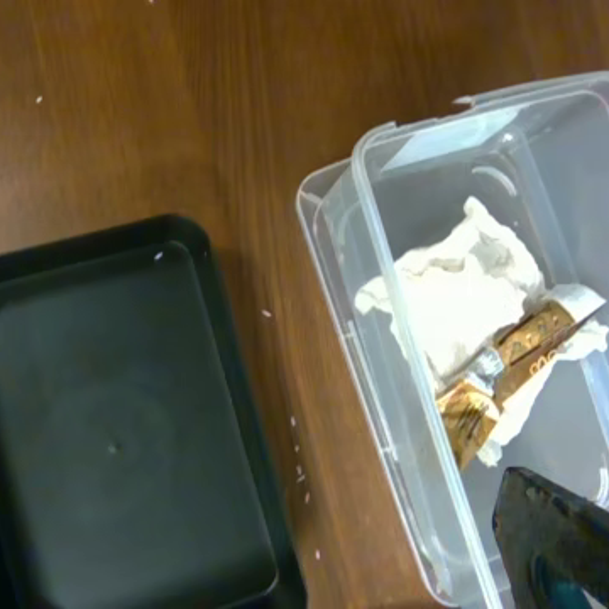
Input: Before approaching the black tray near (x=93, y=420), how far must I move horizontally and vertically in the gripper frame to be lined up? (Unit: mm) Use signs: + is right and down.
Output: [-93, 156]
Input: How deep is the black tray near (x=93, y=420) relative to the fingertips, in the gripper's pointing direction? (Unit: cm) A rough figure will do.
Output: 22
